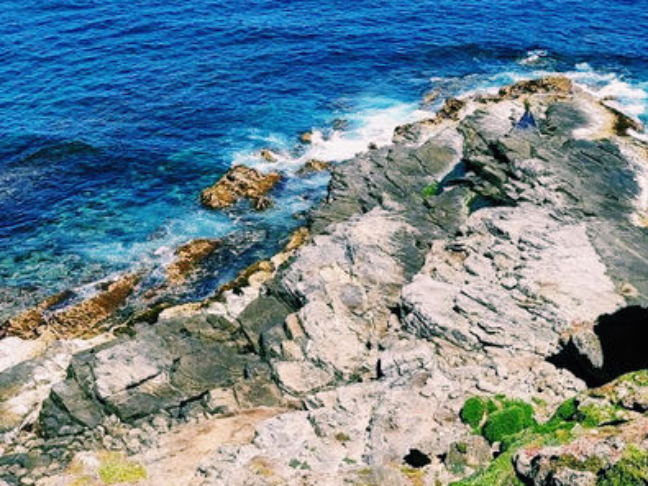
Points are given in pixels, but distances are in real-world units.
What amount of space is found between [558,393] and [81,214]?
39622 millimetres

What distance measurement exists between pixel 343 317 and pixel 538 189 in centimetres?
1812

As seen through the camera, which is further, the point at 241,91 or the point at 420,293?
the point at 241,91

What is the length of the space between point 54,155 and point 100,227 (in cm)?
1295

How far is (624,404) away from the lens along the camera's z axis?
29718 mm

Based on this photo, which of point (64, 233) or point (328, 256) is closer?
point (328, 256)

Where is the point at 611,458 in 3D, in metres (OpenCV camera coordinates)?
(7.78, 5.85, 21.27)

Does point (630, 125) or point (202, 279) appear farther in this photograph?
point (630, 125)

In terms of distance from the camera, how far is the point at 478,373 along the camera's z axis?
128 ft

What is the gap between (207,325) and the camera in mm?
44338

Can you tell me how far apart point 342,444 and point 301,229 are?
76.9 ft

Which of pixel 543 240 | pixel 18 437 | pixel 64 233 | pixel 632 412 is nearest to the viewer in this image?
pixel 632 412

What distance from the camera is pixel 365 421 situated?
3684 cm

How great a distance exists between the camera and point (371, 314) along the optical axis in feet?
146

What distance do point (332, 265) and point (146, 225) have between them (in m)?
19.0

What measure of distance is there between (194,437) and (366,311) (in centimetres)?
1232

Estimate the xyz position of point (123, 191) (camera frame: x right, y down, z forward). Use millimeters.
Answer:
(-16768, -4326, 63098)

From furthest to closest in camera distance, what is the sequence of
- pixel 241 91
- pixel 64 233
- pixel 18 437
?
pixel 241 91, pixel 64 233, pixel 18 437

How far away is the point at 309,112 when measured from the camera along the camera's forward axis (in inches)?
2942

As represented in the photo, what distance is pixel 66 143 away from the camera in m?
68.9

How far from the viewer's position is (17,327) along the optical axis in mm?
47923

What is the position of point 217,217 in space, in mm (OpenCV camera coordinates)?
(-8427, -2007, 59841)

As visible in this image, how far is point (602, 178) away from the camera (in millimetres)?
54934
